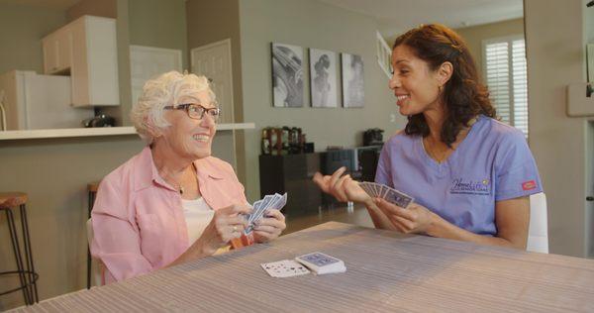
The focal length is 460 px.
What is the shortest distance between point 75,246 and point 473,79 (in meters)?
2.72

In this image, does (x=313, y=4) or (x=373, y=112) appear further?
(x=373, y=112)

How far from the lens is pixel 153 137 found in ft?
5.76

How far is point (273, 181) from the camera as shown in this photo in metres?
6.05

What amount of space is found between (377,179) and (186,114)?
0.83m

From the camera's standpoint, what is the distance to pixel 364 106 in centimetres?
813

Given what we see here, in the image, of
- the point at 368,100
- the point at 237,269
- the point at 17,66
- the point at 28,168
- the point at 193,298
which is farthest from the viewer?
the point at 368,100

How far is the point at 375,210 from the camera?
177 centimetres

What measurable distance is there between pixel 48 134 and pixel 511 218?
2.58 meters

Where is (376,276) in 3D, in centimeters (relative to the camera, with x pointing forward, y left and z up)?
(109, -19, -29)

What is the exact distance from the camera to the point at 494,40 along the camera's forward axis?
939 cm

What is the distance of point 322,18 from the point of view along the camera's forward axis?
23.7 feet

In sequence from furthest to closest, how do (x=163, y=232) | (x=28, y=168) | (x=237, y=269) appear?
1. (x=28, y=168)
2. (x=163, y=232)
3. (x=237, y=269)

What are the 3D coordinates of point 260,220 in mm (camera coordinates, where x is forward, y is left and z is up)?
(1467, 116, -205)

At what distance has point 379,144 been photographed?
786 centimetres

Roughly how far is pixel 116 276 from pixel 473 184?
1.21m

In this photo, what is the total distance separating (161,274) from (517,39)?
31.5ft

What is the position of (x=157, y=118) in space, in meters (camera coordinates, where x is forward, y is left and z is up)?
(1.69, 0.51, 0.14)

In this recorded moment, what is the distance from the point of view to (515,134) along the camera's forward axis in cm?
158

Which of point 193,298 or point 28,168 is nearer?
point 193,298

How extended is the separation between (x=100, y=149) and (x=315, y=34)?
15.2ft

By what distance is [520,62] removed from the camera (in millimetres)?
9086

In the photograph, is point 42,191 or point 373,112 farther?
point 373,112
